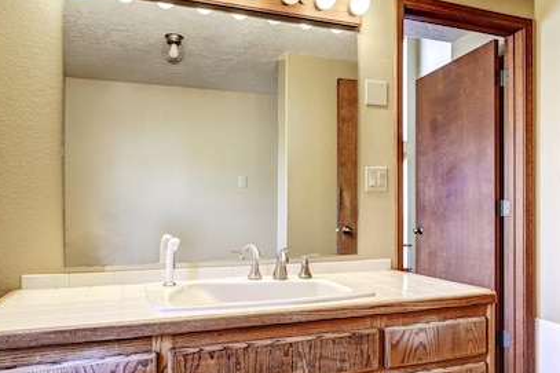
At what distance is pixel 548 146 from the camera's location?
241cm

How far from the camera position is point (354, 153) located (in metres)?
2.03

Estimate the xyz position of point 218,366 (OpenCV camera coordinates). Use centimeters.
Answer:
(-17, 49, 114)

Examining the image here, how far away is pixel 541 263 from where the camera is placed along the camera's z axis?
2.41 meters

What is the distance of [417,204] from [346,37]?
5.05 feet

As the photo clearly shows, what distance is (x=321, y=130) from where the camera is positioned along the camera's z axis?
6.52 ft

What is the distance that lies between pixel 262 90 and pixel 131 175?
2.16ft

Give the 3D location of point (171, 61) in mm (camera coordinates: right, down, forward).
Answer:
(-437, -497, 1766)

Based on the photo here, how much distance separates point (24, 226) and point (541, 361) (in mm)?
2640

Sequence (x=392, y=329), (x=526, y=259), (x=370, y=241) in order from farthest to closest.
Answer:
1. (x=526, y=259)
2. (x=370, y=241)
3. (x=392, y=329)

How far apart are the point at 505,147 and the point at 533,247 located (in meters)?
0.58

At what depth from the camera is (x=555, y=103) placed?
2.39 m

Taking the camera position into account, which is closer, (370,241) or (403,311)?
(403,311)

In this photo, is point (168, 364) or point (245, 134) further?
point (245, 134)

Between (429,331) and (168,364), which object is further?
(429,331)

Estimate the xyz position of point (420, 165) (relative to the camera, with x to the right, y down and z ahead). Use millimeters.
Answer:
(998, -140, 3139)

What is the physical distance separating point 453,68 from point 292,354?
2306 mm

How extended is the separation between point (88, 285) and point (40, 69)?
81 centimetres

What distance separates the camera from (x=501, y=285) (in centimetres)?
253

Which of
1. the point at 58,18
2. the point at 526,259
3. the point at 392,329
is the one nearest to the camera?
the point at 392,329

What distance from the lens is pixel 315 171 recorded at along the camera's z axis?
1.97m

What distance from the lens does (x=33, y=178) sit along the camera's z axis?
1.57 m

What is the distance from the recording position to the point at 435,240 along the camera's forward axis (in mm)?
2950
